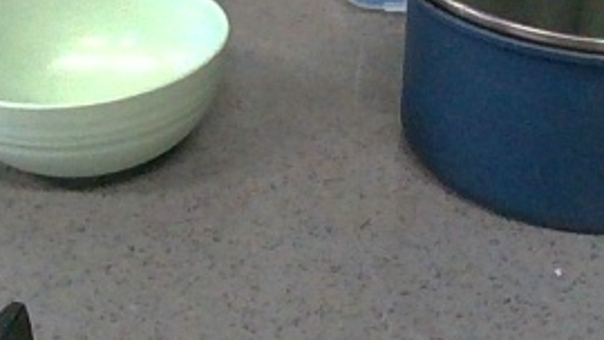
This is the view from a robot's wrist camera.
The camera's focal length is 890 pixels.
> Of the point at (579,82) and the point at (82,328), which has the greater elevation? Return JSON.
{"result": "point at (579,82)"}
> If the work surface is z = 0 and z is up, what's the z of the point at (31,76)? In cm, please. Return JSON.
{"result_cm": 2.0}
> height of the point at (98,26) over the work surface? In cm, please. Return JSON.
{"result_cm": 3.4}
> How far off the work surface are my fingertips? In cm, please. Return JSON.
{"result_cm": 15.6}
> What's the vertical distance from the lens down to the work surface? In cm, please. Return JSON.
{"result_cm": 22.7}
